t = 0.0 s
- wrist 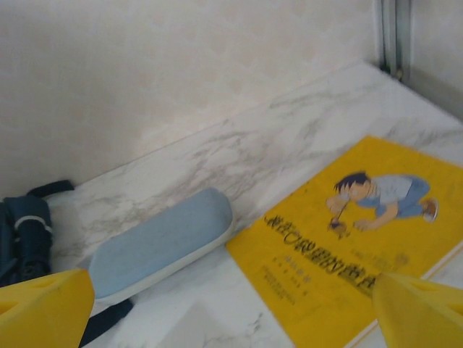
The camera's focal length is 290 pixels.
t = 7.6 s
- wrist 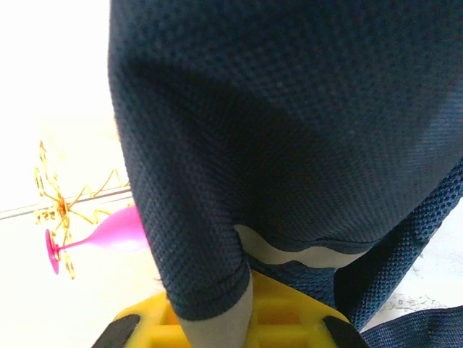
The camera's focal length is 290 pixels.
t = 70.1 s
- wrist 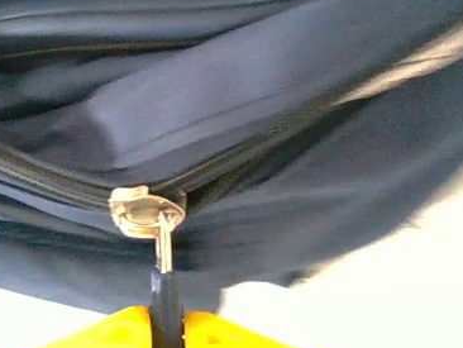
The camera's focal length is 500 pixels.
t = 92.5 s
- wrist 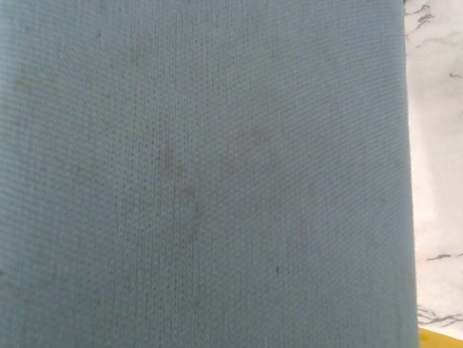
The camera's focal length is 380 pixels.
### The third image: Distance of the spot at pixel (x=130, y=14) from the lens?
About 14.0 cm.

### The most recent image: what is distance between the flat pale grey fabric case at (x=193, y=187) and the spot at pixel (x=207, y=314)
About 1.9 cm.

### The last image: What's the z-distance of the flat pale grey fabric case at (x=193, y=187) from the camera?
About 5.6 cm.

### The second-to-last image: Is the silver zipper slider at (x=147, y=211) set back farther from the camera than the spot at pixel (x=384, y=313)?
No.

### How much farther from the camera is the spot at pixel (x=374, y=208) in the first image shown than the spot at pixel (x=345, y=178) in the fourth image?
20.1 cm.

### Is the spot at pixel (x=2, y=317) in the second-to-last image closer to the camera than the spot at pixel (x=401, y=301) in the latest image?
No.

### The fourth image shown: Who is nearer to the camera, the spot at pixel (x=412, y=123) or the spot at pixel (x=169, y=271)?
The spot at pixel (x=169, y=271).

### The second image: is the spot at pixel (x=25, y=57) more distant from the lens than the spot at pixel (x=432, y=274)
Yes.

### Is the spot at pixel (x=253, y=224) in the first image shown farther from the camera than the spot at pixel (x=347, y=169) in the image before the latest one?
Yes.

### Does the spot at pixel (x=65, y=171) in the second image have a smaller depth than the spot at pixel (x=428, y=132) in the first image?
No.

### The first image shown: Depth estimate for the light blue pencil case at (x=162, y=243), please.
About 29.0 cm.

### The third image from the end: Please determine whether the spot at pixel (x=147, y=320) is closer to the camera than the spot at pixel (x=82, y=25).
Yes.

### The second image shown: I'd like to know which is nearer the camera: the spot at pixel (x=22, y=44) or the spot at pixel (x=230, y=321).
The spot at pixel (x=230, y=321).

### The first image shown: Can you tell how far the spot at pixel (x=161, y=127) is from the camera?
About 49.6 cm.

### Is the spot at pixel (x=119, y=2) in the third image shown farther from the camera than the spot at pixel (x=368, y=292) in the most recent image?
Yes.

